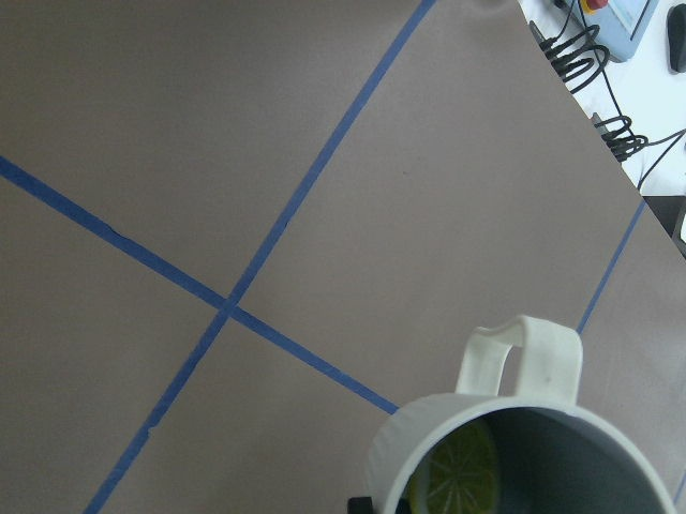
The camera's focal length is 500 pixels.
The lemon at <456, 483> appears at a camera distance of 20.7 centimeters.
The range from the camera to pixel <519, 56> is 51.2 centimeters.
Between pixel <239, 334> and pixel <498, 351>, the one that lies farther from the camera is pixel <239, 334>.
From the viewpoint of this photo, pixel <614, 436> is 19.7 centimeters away.
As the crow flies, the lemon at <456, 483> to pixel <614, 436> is 6.6 centimeters.
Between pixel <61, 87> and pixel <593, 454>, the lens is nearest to pixel <593, 454>.
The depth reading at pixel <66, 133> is 31.8 centimeters.
